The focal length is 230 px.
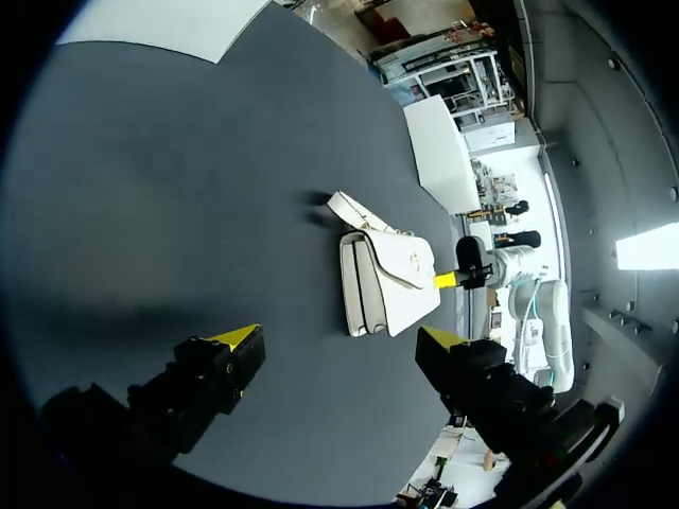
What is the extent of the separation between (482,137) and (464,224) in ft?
13.829

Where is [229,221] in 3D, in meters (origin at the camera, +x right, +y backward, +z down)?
(-0.100, -0.187, -0.029)

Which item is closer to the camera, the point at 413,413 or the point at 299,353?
the point at 299,353

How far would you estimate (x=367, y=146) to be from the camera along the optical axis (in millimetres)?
401

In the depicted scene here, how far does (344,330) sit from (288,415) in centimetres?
13.5

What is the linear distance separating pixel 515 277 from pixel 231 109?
2.091 ft

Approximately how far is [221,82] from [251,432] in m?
0.383

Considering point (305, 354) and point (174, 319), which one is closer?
point (174, 319)

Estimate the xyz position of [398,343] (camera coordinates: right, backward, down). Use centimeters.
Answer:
(11.5, -40.1, 17.5)

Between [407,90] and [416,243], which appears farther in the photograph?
[407,90]

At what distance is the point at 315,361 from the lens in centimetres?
24.4

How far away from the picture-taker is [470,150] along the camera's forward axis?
14.135 ft

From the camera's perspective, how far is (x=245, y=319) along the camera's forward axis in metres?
0.188

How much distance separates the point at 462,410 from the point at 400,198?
468mm

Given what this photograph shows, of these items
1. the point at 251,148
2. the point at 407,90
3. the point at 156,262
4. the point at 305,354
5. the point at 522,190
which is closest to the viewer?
the point at 156,262

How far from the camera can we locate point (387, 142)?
48.3 centimetres

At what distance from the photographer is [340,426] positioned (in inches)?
10.05

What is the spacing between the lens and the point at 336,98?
0.346m

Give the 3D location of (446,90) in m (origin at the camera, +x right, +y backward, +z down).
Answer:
(1.913, -2.892, -2.900)

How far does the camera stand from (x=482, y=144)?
401.8 centimetres

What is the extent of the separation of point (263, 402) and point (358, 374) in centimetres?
16.0

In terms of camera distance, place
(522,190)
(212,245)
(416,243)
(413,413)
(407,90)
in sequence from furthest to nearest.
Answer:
1. (522,190)
2. (407,90)
3. (413,413)
4. (416,243)
5. (212,245)

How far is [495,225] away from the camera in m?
4.645
